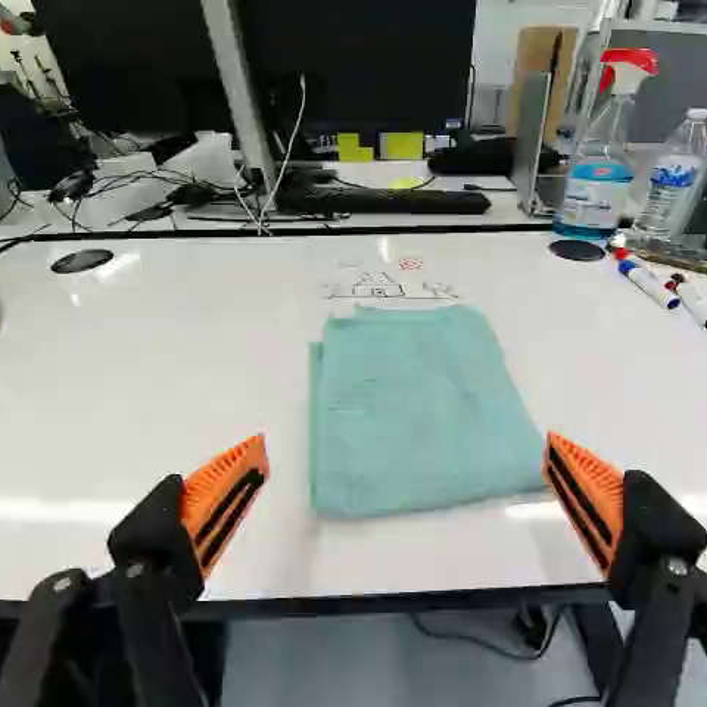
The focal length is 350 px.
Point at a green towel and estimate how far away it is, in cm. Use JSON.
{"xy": [417, 411], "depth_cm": 30.5}
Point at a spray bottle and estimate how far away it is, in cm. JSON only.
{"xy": [603, 153], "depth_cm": 56.7}
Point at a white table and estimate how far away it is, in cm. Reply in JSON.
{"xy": [109, 426], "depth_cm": 29.9}
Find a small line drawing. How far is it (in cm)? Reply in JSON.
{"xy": [391, 286], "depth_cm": 50.8}
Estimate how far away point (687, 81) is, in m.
1.705
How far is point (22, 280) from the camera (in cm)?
51.4
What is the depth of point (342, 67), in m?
0.608
